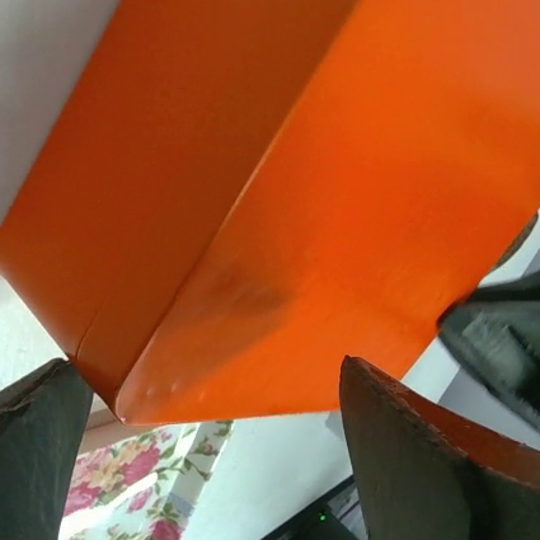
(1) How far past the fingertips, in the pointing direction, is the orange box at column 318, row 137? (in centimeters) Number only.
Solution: 1.9
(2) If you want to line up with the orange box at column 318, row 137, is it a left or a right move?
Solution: right
